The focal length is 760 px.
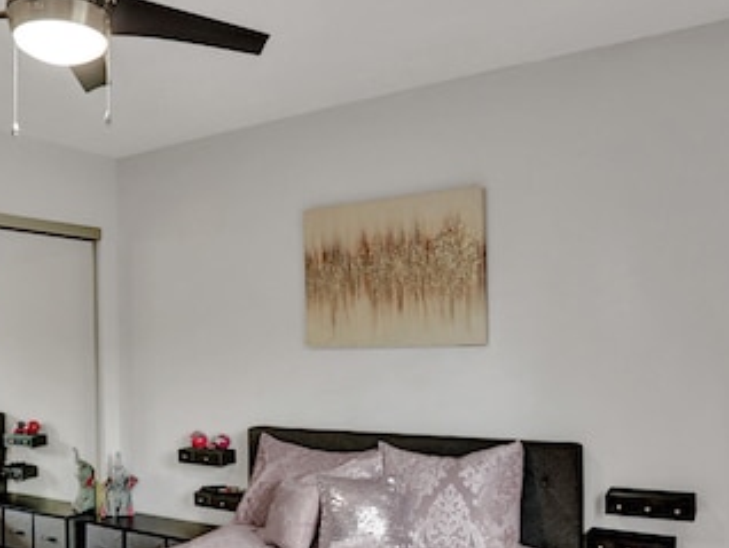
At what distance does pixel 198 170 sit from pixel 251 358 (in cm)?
108

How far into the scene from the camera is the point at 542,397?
122 inches

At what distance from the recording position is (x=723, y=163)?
287 centimetres

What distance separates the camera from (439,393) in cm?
332

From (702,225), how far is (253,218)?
2074 millimetres

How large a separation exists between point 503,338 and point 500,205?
555 millimetres

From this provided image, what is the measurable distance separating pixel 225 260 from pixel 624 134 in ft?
6.62

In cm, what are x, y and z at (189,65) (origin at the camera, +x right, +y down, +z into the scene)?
(-72, -84, 312)

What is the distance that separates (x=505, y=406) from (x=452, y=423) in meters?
0.25

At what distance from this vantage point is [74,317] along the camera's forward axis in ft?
13.7

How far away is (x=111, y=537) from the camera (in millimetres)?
3706

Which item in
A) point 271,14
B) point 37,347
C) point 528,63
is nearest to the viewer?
point 271,14

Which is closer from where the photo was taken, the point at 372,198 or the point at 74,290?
the point at 372,198

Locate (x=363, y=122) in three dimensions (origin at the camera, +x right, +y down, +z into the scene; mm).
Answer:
(-17, -695, 3619)

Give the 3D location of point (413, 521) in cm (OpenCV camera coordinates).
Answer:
(18, 95, 286)

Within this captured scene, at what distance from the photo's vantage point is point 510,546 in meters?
2.77

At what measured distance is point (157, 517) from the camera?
159 inches

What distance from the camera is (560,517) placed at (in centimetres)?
293

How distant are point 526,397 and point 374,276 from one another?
866 mm

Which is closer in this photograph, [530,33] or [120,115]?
[530,33]

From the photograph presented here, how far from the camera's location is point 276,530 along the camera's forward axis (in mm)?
2918

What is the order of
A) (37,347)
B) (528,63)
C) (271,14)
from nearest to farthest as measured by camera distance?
(271,14)
(528,63)
(37,347)

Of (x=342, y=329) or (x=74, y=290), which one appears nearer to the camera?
(x=342, y=329)
